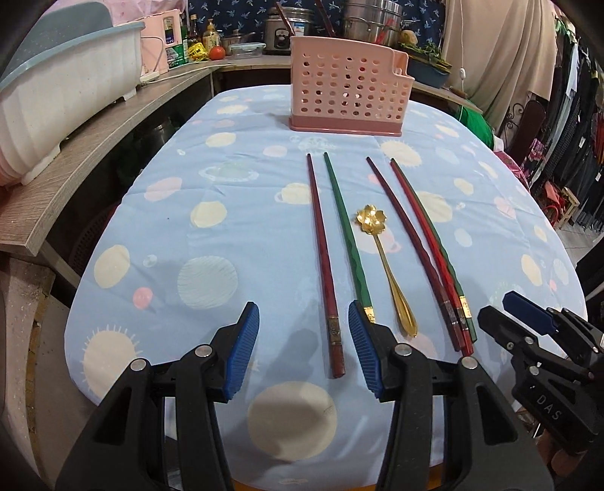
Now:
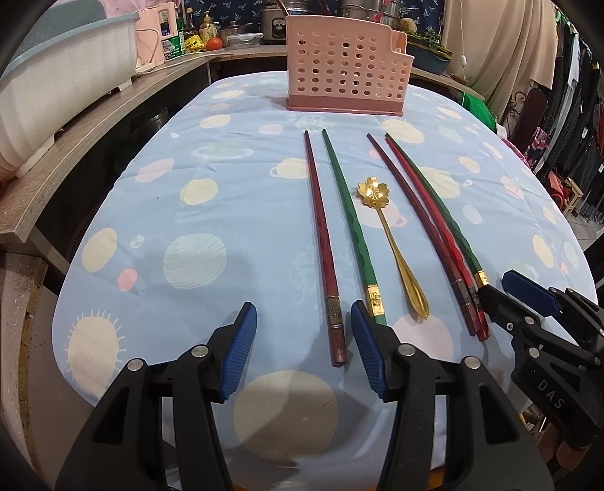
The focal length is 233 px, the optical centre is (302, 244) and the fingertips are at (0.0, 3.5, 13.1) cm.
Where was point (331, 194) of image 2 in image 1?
[332, 221]
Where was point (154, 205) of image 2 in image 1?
[165, 226]
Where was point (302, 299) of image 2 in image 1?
[305, 320]
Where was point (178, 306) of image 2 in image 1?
[193, 324]
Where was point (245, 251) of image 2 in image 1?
[254, 276]
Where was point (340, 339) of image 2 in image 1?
[339, 355]
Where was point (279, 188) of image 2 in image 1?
[284, 214]
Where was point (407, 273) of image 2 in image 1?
[399, 296]
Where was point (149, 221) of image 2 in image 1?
[161, 242]
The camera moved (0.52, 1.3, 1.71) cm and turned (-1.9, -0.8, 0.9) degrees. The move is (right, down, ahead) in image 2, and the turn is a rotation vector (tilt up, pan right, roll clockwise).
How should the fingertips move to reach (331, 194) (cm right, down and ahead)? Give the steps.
Same point in image 1: (332, 221)
Lens distortion: small
Without the rotation = (332, 221) rotated by (1.9, 0.8, -0.9) degrees = (335, 213)
Disparity in y = 213 − 194 = 19 px
Pixels from centre = 213 − 244 = -31 px
Depth = (focal length × move down − pixels from centre × move ahead) / disparity = (233 × 1.3 − (-31) × 1.71) / 19 = (302.9 − (-53.01)) / 19 = 355.91 / 19 = 18.7 cm
Right of the camera = (x − centre x) × depth / focal length = (331 − 302) × 18.7 / 233 = 2.3 cm
Down from the camera = (y − centre y) × depth / focal length = (194 − 244) × 18.7 / 233 = -4.0 cm
Offset = (right, down, depth) − fingertips = (2.3, -4.0, 18.7) − (0.0, 3.5, 13.1) = (2.3, -7.5, 5.6) cm
Is that point where the fingertips would close? no
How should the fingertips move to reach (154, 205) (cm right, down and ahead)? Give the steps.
Same point in image 1: (165, 226)
Lens distortion: too large to triangulate
Depth by eye ≈ 17.4 cm
Right of the camera ≈ -13.2 cm
Down from the camera ≈ -3.5 cm
Offset = (right, down, depth) − fingertips = (-13.2, -3.5, 17.4) − (0.0, 3.5, 13.1) = (-13.2, -7.0, 4.3) cm
Is that point where the fingertips would close? no
